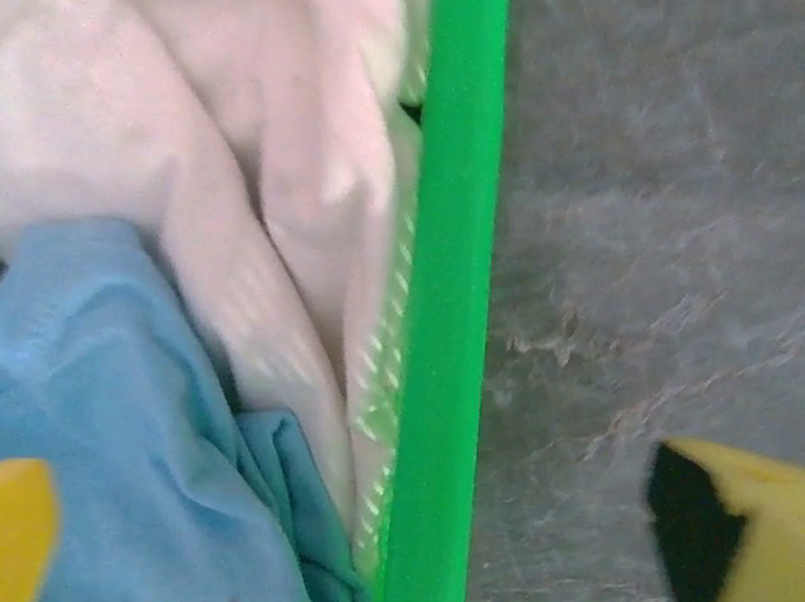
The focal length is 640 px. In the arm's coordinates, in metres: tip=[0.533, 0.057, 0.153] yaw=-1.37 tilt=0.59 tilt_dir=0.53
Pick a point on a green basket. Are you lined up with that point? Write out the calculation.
Green basket: pixel (454, 250)
Going straight down, the gripper lands at: (400, 412)
Offset right in the image ~ 0.013 m
Offset up in the image ~ 0.035 m
Image right, in the arm's axes = (cos(yaw), sin(yaw)) = (cos(-1.37), sin(-1.37)) = (0.199, -0.980)
Image up, in the arm's axes = (-sin(yaw), cos(yaw)) = (0.980, 0.199)
Move = offset right * image right + offset up * image up = 0.013 * (0.199, -0.980) + 0.035 * (0.980, 0.199) = (0.037, -0.006) m
New position = tip + move = (0.533, 0.057) + (0.037, -0.006) = (0.570, 0.051) m
Distance to move = sqrt(0.037**2 + (-0.006)**2) = 0.037 m
Lined up (within 0.02 m)? 0.037 >= 0.02, so no
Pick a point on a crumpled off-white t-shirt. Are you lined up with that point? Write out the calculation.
Crumpled off-white t-shirt: pixel (152, 88)
Going straight down, the gripper lands at: (400, 412)
Offset right in the image ~ -0.062 m
Offset up in the image ~ 0.079 m
Image right, in the arm's axes = (cos(yaw), sin(yaw)) = (cos(-1.37), sin(-1.37)) = (0.199, -0.980)
Image up, in the arm's axes = (-sin(yaw), cos(yaw)) = (0.980, 0.199)
Move = offset right * image right + offset up * image up = -0.062 * (0.199, -0.980) + 0.079 * (0.980, 0.199) = (0.065, 0.076) m
New position = tip + move = (0.533, 0.057) + (0.065, 0.076) = (0.598, 0.133) m
Distance to move = sqrt(0.065**2 + 0.076**2) = 0.100 m
Lined up (within 0.02 m)? 0.100 >= 0.02, so no
